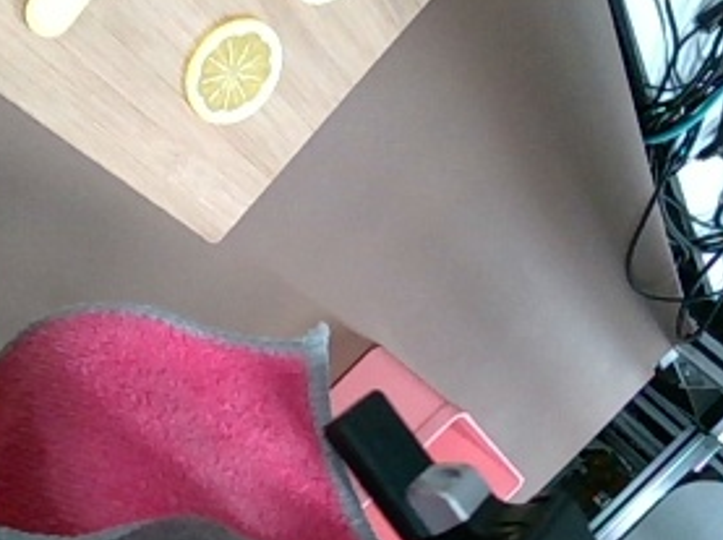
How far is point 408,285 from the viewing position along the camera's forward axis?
2.744 feet

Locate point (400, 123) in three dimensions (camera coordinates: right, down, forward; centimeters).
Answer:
(2.5, -9.6, 70.3)

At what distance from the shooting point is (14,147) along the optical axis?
508mm

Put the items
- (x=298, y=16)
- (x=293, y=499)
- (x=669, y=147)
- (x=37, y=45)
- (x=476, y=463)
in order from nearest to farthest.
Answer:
1. (x=293, y=499)
2. (x=37, y=45)
3. (x=298, y=16)
4. (x=476, y=463)
5. (x=669, y=147)

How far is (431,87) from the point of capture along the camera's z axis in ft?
2.30

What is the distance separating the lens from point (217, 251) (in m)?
0.66

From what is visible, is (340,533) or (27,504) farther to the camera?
(340,533)

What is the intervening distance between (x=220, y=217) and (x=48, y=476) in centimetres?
44.9

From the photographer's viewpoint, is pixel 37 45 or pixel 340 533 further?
pixel 37 45

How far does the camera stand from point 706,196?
113.4cm

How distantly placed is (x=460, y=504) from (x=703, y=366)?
116.0cm

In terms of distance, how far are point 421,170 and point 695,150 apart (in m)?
0.40

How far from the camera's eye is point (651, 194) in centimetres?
103.8

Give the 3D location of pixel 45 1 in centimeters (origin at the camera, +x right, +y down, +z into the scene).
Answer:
(-14.1, -11.8, 46.2)

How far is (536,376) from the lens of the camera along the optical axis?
113.8 centimetres

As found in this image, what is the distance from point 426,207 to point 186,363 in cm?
57.8

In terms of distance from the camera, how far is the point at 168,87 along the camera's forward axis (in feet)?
1.77

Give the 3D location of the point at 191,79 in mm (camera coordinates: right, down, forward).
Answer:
(-90, -98, 546)

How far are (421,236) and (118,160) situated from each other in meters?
0.31

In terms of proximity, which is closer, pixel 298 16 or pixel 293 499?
pixel 293 499

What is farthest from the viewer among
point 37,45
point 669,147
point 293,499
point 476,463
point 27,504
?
point 669,147

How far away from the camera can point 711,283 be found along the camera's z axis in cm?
131.8

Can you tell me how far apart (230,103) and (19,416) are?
40.4cm
